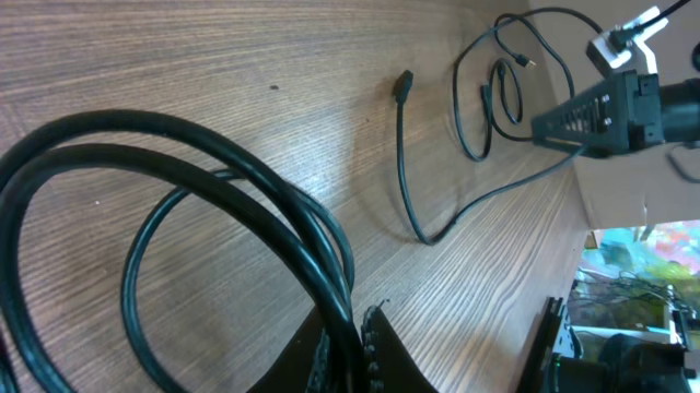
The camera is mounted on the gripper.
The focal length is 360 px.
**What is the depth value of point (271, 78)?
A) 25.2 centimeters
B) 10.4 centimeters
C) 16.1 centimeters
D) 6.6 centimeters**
A

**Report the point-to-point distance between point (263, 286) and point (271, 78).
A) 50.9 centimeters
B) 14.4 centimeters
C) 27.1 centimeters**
B

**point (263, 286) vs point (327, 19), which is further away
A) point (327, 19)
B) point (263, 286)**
A

